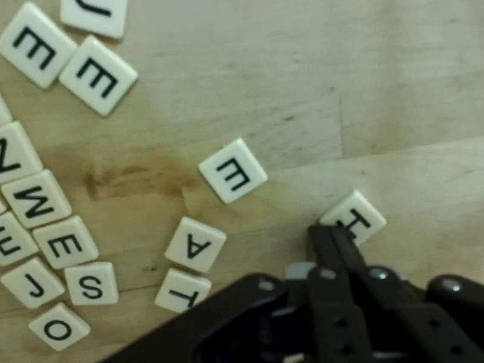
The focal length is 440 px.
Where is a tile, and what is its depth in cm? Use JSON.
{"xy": [35, 46], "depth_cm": 13.6}
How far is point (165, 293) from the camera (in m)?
0.183
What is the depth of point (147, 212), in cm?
16.9
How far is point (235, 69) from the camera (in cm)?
14.5
